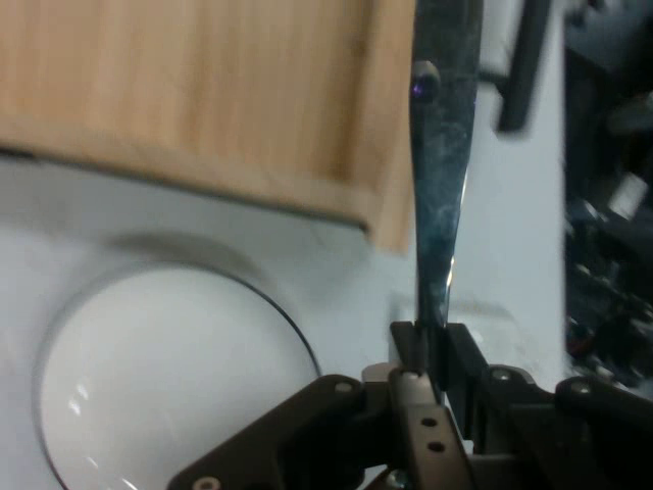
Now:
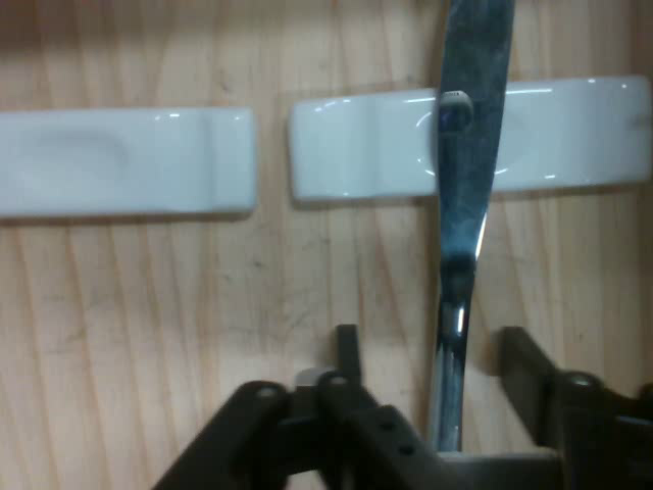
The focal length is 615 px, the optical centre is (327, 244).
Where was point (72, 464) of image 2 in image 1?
out of view
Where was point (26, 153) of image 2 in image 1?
out of view
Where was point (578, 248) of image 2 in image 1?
out of view
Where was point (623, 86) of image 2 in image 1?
out of view
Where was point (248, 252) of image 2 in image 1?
out of view
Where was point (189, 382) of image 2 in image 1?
out of view
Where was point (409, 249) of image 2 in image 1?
out of view
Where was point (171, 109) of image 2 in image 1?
out of view
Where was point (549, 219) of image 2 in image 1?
out of view
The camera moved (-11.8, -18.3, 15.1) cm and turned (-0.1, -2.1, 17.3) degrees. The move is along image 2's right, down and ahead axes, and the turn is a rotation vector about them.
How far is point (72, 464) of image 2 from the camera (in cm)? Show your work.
Same point in image 1: out of view, so can't triangulate
Estimated depth ≈ 23.0 cm
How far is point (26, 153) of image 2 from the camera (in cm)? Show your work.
Same point in image 1: out of view, so can't triangulate
Estimated depth ≈ 20.6 cm
